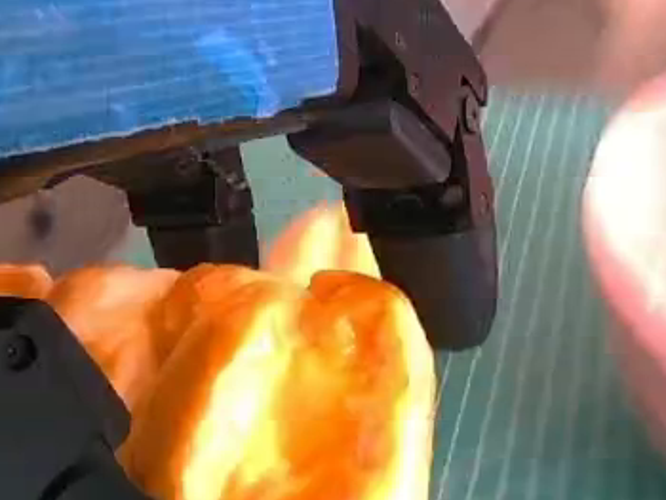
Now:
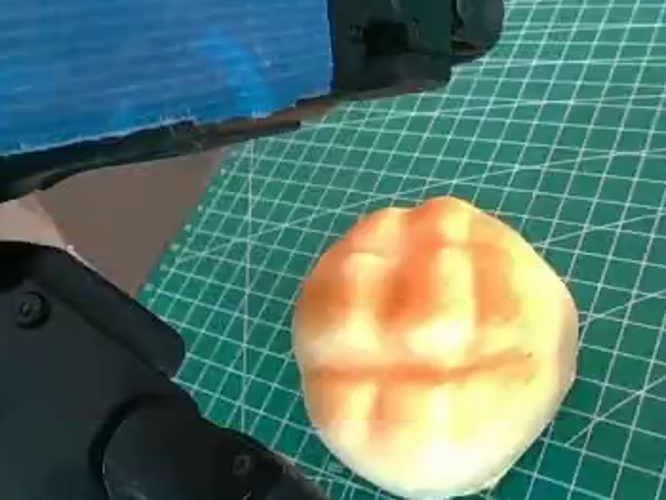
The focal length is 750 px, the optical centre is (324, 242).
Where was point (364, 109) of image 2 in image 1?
[266, 178]
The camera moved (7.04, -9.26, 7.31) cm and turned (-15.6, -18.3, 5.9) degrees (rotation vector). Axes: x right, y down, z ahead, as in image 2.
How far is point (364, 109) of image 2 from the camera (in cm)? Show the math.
Same point in image 1: (266, 178)
Lens distortion: small
With the camera's turn undone = (266, 178) rotated by (15.6, 18.3, -5.9) degrees = (496, -50)
Disparity in y = -50 - 109 = -159 px
Pixels from centre = -50 - 242 = -292 px
Depth = (focal length · move down - pixels from centre · move ahead) / disparity = (750 · (-9.26) - (-292) · 7.31) / (-159) = (-6945 - (-2134.52)) / (-159) = -4810.48 / (-159) = 30.3 cm
